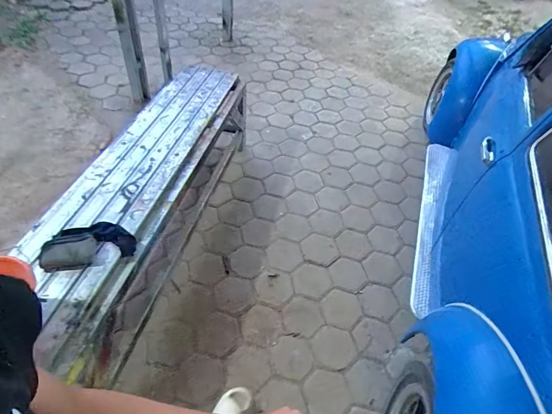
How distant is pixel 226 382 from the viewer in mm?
1445

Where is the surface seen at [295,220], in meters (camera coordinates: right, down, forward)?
(0.115, 0.077, 2.041)

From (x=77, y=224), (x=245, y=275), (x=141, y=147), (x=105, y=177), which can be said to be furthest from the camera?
(x=245, y=275)

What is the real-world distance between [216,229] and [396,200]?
1128 millimetres

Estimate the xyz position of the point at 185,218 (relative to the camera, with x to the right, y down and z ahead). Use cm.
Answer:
(-48.3, 6.0, 185.7)

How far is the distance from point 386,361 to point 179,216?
4.005ft

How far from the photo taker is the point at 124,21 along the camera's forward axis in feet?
7.999

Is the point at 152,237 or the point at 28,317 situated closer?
the point at 28,317

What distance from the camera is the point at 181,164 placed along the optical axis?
1507 millimetres

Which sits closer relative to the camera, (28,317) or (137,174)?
(28,317)

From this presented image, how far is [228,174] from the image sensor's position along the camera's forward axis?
83.96 inches

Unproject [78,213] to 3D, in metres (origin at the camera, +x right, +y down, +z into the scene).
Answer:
(-0.734, 0.024, 1.290)

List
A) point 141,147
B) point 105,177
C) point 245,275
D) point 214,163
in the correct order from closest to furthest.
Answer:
point 105,177, point 141,147, point 245,275, point 214,163

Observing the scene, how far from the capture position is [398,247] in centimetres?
191.7

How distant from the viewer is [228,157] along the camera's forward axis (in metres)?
2.231

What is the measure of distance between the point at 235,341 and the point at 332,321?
0.466 meters

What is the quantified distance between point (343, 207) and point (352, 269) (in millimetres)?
421

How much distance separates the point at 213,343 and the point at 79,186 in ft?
2.843

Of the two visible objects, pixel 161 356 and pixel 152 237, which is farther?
pixel 161 356

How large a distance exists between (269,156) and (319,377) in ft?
4.574

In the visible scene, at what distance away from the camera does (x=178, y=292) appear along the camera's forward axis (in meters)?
1.671

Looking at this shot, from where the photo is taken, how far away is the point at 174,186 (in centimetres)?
146.2

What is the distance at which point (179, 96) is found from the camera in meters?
1.865
